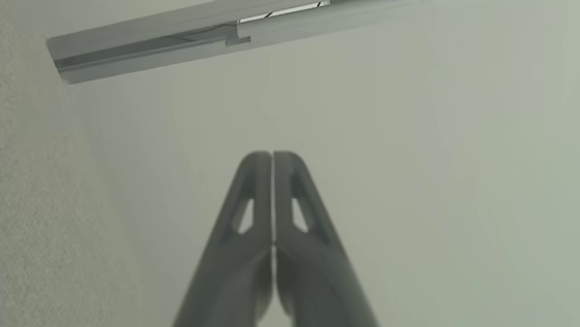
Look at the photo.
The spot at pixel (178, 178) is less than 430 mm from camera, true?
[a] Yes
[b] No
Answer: [b] No
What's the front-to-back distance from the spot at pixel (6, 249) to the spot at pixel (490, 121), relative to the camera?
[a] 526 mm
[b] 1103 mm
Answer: [a] 526 mm
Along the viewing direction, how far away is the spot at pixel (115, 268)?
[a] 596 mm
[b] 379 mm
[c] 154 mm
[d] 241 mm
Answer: [b] 379 mm
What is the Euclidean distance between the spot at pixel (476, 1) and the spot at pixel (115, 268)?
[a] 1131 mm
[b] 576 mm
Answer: [b] 576 mm
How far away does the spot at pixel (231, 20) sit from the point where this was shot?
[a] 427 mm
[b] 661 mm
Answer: [b] 661 mm
